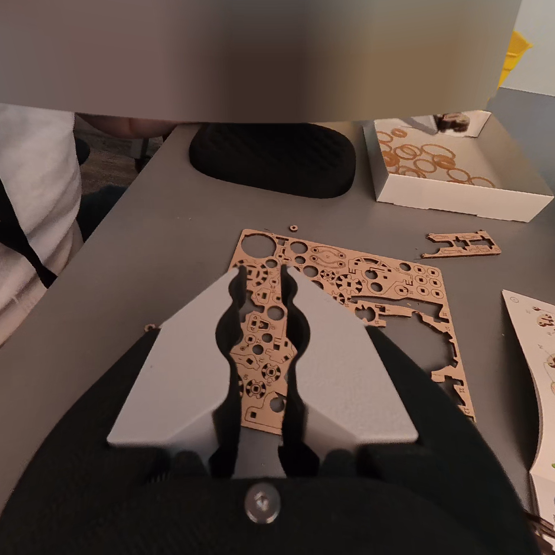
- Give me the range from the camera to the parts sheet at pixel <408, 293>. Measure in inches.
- 9.9 inches
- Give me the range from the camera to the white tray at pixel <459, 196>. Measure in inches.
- 12.5 inches
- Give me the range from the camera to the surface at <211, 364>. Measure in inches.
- 3.2 inches
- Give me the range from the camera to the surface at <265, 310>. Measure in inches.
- 8.8 inches
